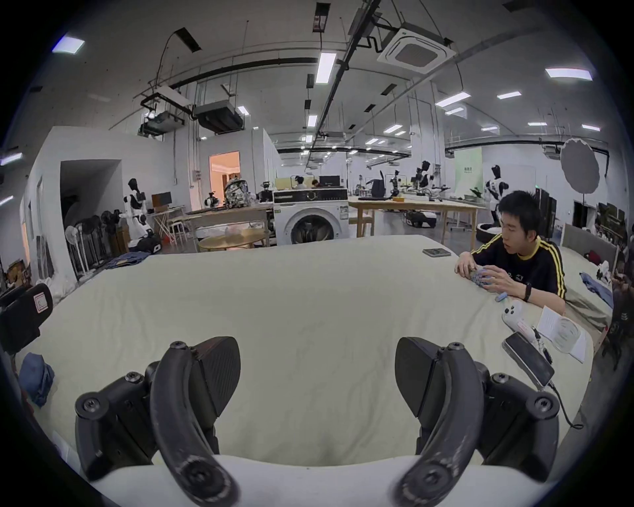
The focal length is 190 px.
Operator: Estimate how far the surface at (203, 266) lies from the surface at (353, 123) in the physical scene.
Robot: 999cm
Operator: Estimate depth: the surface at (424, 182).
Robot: 359cm
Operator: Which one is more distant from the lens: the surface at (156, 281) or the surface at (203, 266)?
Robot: the surface at (203, 266)
